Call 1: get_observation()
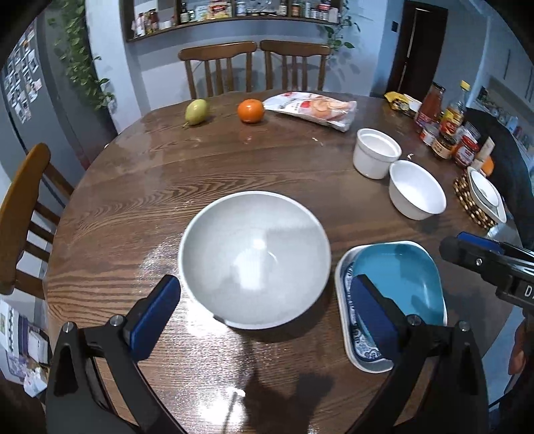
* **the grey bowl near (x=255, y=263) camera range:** 23.4 cm
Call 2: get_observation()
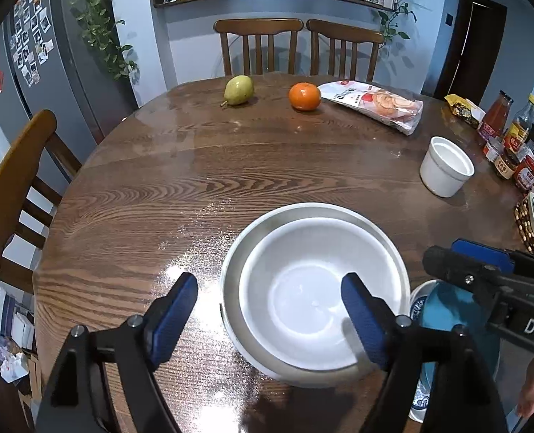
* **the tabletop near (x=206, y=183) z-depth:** 27.8 cm
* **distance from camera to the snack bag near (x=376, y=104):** 34.5 cm
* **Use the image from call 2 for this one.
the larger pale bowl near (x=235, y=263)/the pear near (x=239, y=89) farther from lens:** the pear
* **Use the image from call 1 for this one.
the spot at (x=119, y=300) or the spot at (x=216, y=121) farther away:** the spot at (x=216, y=121)
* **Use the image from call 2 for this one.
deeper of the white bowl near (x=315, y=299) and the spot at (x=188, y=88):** the spot at (x=188, y=88)
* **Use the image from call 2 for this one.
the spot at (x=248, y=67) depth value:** 97.4 cm
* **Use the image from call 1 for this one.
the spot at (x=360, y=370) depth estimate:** 15.8 cm
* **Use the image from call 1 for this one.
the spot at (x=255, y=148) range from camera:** 36.8 cm
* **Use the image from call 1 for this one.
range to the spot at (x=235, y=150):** 36.5 cm
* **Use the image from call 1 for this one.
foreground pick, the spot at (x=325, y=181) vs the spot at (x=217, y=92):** the spot at (x=325, y=181)
